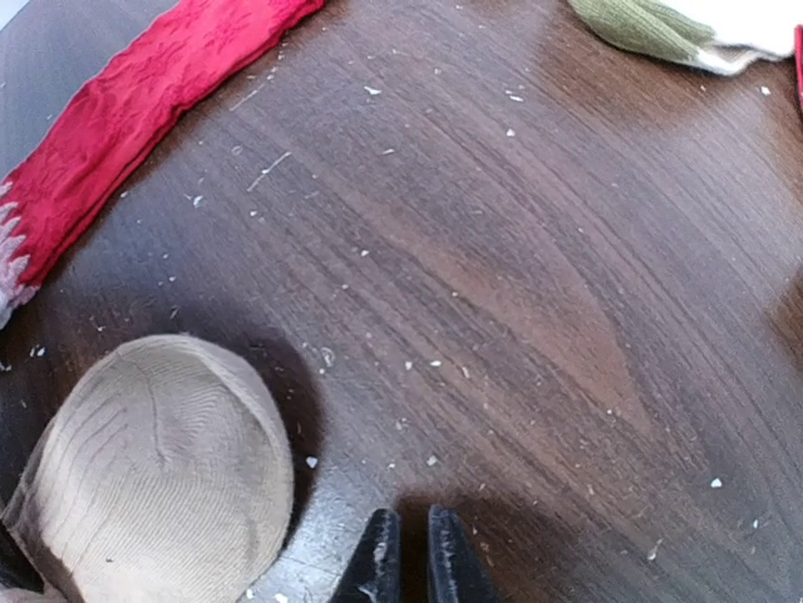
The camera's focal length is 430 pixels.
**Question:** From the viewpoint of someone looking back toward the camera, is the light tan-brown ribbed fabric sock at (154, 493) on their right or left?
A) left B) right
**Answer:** B

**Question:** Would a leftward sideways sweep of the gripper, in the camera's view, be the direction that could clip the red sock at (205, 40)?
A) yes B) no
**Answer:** A

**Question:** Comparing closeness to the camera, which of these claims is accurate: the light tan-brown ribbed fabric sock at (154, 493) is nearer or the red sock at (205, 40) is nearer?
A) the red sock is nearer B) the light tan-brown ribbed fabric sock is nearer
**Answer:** B

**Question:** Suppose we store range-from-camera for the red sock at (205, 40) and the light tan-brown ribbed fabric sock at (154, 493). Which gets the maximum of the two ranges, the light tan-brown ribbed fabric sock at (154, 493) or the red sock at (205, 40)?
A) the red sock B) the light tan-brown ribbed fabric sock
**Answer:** A

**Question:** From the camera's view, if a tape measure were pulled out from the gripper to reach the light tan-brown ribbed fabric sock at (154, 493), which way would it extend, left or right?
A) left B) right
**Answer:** A

